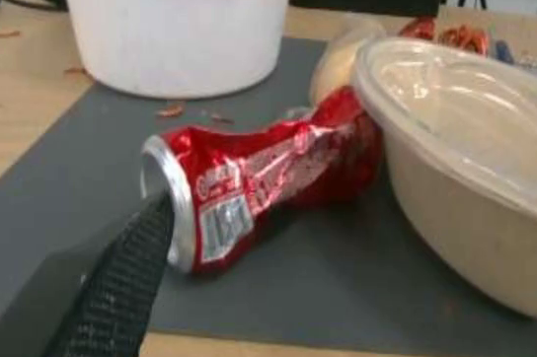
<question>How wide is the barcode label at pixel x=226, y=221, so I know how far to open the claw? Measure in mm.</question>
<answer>27 mm</answer>
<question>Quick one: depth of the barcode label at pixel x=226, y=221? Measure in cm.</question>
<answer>24.2 cm</answer>
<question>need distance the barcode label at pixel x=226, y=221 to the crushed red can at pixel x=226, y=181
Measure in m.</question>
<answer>0.015 m</answer>
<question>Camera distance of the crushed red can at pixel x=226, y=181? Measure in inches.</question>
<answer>9.6 in</answer>
